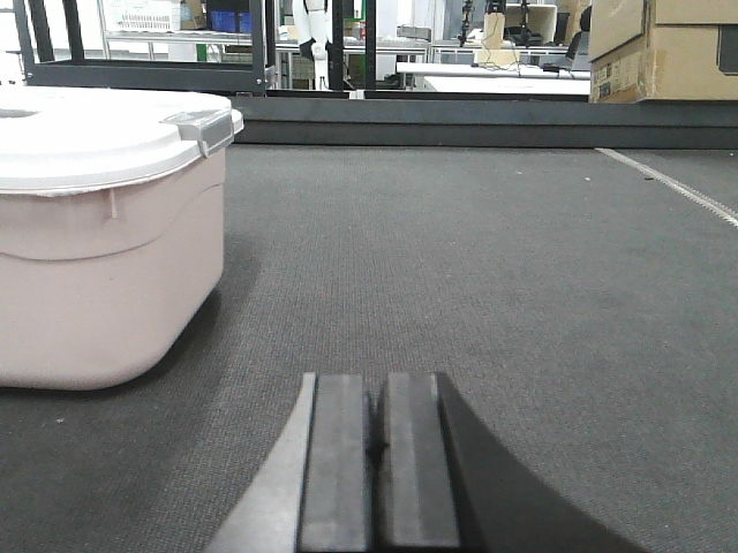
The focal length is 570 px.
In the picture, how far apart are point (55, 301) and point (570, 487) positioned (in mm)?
273

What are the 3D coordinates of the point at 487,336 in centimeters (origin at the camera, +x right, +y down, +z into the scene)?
(8.4, 5.7, 41.2)

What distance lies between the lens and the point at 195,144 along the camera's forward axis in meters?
0.327

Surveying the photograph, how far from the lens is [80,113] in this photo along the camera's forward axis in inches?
14.79

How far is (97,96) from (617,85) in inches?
38.98

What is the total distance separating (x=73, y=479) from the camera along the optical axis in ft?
0.899

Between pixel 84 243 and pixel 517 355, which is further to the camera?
pixel 517 355

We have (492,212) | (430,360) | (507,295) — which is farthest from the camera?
(492,212)

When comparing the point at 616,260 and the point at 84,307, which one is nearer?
the point at 84,307

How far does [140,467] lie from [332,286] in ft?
0.757

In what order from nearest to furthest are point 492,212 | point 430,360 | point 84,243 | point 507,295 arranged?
point 84,243 < point 430,360 < point 507,295 < point 492,212

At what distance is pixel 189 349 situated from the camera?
1.258ft

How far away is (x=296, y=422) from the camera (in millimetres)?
98

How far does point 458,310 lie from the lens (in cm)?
44.8

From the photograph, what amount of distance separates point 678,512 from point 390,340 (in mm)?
196

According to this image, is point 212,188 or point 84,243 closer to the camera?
point 84,243

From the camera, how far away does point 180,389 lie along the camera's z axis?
344mm

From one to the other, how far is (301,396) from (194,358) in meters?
0.291

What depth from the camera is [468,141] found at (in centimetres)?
100.4

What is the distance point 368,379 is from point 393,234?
0.271 metres

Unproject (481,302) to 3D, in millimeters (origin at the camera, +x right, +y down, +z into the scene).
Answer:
(90, 36, 461)

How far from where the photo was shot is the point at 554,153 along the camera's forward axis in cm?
93.9

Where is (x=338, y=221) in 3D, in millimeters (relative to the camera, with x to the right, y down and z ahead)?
(-35, -40, 646)
